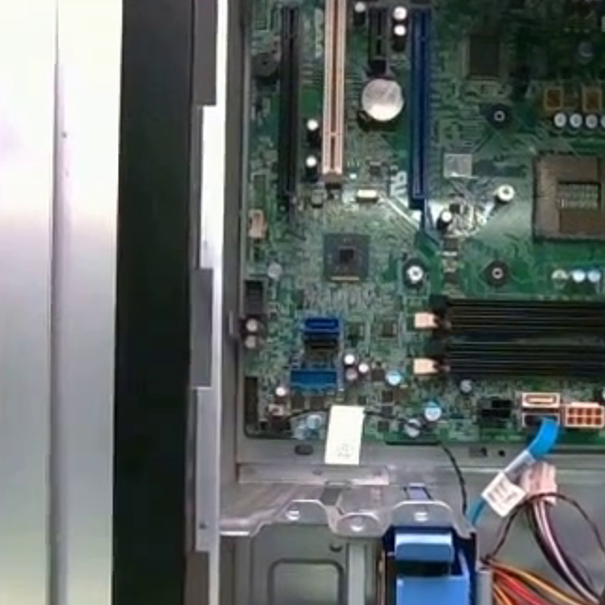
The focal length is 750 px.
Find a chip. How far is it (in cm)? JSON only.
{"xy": [579, 188], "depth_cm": 35.3}
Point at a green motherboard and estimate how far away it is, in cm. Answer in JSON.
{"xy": [453, 98], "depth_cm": 35.2}
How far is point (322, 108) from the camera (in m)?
0.347
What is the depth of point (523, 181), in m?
0.353
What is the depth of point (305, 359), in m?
0.350
